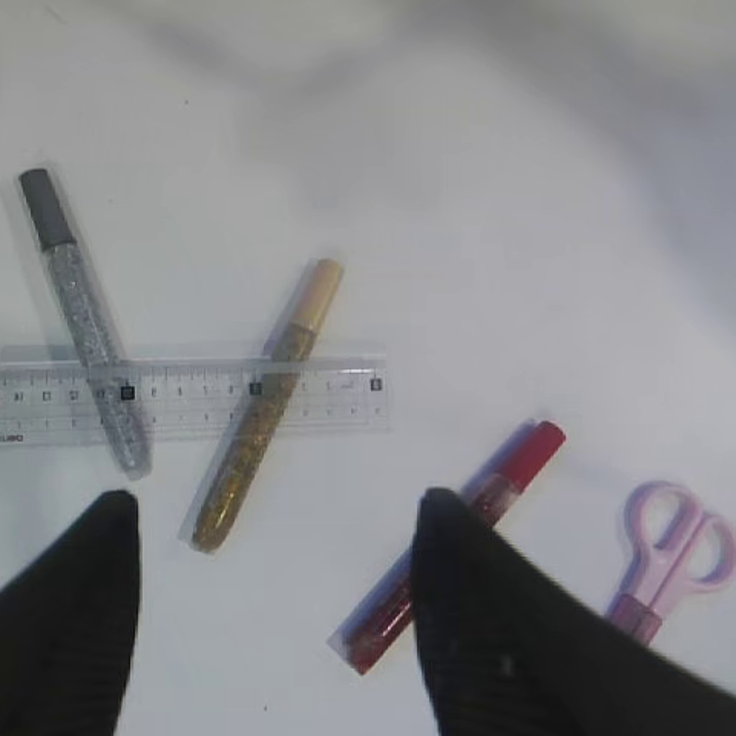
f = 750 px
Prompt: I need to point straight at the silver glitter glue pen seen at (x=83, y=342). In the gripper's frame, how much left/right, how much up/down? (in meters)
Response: It's 0.076 m left and 0.035 m down.

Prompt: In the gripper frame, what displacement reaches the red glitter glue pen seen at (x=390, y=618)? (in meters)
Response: Using the gripper's own axes, the move from the fingertips to the red glitter glue pen seen at (x=390, y=618) is 0.046 m right, 0.136 m down and 0.139 m forward.

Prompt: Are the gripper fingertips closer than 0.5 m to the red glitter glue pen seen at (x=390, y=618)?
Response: Yep.

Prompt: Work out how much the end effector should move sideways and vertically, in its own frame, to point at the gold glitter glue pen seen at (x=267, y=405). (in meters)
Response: It's 0.003 m left and 0.059 m down in the gripper's frame.

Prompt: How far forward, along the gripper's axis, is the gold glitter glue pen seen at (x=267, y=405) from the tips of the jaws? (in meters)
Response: 0.172 m ahead.

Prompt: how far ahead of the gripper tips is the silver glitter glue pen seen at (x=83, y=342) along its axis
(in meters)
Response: Estimated 0.178 m.

